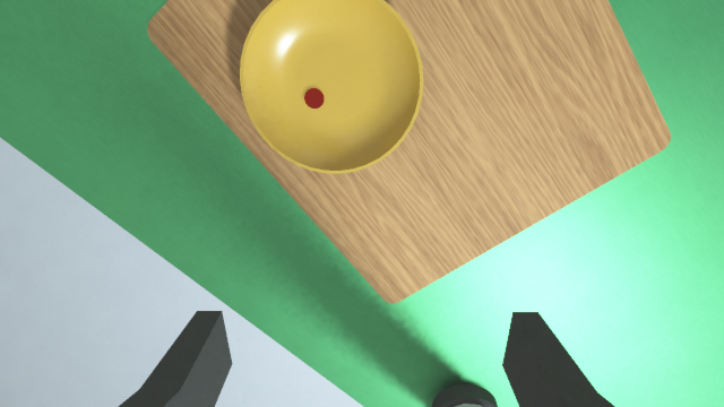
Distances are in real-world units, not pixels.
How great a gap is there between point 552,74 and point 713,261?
0.291 m

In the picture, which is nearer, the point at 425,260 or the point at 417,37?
the point at 417,37

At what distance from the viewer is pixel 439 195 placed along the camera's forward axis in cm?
39.5

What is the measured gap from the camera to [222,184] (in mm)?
406

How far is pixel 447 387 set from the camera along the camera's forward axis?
0.510 metres

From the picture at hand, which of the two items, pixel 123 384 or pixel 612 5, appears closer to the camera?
pixel 612 5

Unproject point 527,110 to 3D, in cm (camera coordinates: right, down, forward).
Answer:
(15.8, -8.9, 35.6)

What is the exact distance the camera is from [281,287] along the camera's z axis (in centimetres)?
45.7

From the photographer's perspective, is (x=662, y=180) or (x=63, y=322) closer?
(x=662, y=180)

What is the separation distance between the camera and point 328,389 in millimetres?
1549

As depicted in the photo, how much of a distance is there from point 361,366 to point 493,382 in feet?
0.588

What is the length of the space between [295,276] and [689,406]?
1.819 feet

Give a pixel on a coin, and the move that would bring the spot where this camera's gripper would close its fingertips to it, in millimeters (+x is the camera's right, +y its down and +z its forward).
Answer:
[313,98], offset (-47, -139, 246)

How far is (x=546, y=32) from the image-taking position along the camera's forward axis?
1.079ft

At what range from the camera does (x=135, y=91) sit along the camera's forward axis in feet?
1.213

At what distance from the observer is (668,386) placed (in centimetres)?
49.0

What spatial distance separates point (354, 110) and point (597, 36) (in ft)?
0.734

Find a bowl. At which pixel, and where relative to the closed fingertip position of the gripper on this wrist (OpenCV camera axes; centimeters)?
[347,74], offset (-1.4, -16.0, 23.8)

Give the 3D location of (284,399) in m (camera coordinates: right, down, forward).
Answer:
(-0.328, 0.832, 1.586)
